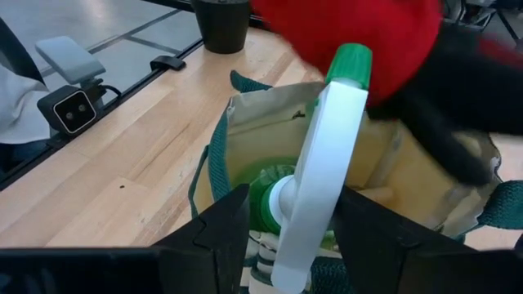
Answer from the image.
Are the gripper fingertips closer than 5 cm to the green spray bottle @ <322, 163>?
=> Yes.
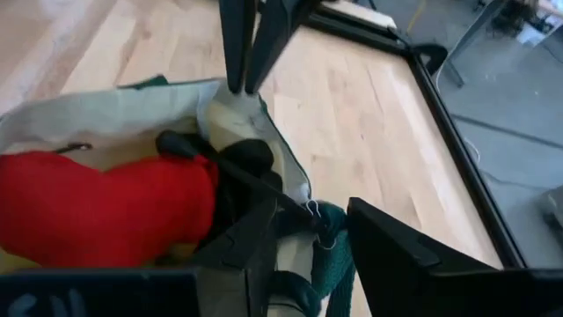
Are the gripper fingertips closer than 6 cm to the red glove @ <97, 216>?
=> No.
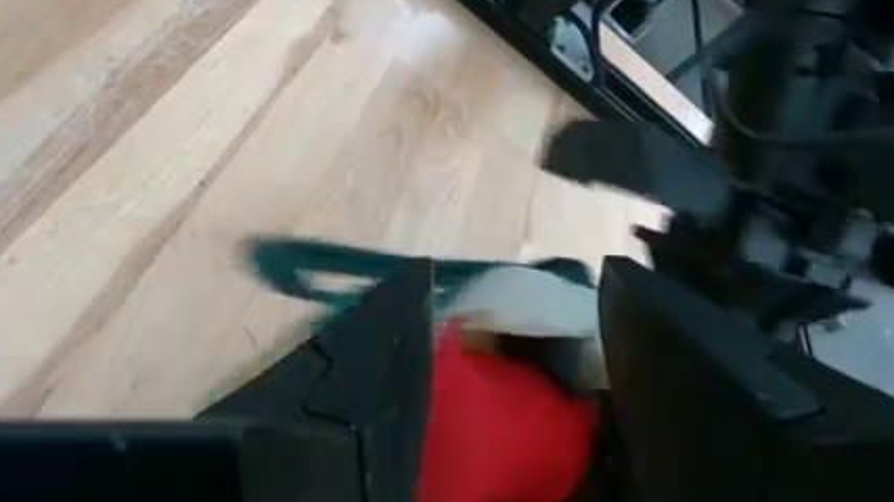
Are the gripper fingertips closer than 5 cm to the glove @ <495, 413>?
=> No.
